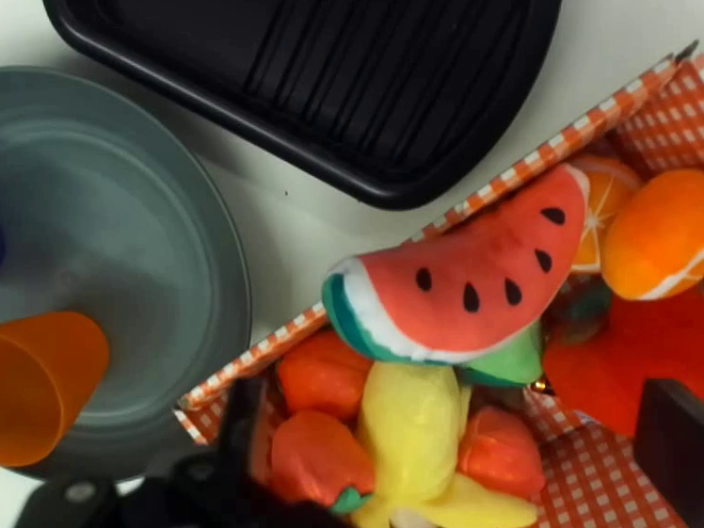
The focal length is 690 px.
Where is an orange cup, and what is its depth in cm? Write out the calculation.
Pixel: (24, 387)
Edge pixels: (7, 323), (43, 458)
Span in the image = sqrt((43 - 7)**2 + (458 - 323)**2) = 140 px
Real span ~ 7.6 cm
Distance from the camera = focal length * real span / span in the image = 690 * 7.6 / 140 = 37.5 cm
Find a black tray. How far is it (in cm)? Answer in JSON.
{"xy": [312, 76], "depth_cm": 36.9}
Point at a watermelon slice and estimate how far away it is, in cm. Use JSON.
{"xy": [462, 278], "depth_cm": 24.6}
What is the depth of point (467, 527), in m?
0.33
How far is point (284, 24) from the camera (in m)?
0.37
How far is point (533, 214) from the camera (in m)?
0.27
